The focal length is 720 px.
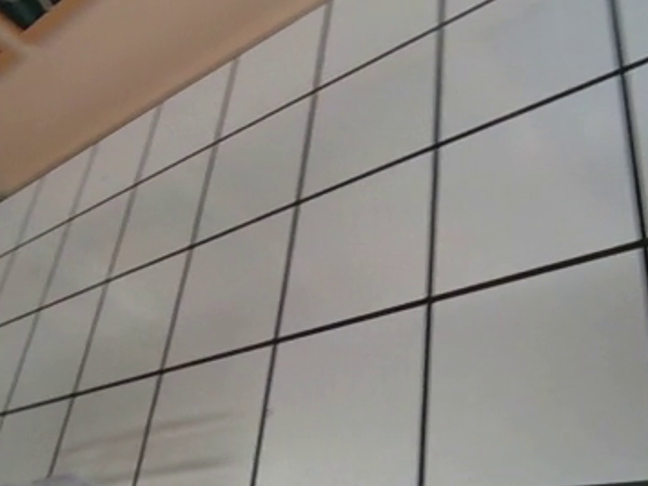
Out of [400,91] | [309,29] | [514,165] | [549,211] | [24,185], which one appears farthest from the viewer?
[24,185]

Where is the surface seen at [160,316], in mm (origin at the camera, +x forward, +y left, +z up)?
(494, 114, -52)

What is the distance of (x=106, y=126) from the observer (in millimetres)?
746

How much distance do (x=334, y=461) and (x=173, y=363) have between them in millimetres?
162

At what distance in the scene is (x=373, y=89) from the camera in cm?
47.4

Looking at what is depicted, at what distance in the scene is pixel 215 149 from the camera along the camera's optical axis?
0.57m

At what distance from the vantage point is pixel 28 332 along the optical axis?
61.4 cm

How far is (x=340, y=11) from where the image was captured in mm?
556

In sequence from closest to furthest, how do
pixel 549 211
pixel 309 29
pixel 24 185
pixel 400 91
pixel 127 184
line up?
1. pixel 549 211
2. pixel 400 91
3. pixel 309 29
4. pixel 127 184
5. pixel 24 185

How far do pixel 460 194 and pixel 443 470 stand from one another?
0.15 m

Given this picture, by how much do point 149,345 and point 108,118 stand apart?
0.35 m

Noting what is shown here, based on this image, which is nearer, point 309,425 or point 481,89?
point 309,425

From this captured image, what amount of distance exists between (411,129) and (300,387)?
0.538ft

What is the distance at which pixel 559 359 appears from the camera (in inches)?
11.43

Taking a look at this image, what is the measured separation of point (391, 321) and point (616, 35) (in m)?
0.18

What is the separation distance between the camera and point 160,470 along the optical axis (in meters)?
0.41

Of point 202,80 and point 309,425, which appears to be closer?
point 309,425

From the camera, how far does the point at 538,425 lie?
0.28 metres

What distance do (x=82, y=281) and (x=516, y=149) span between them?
0.38 meters

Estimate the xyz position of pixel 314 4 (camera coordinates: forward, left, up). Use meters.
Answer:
(0.587, 0.008, 0.186)

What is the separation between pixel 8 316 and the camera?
661mm

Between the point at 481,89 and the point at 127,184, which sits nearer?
the point at 481,89

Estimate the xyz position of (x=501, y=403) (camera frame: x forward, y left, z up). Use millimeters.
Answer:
(296, -74, -67)
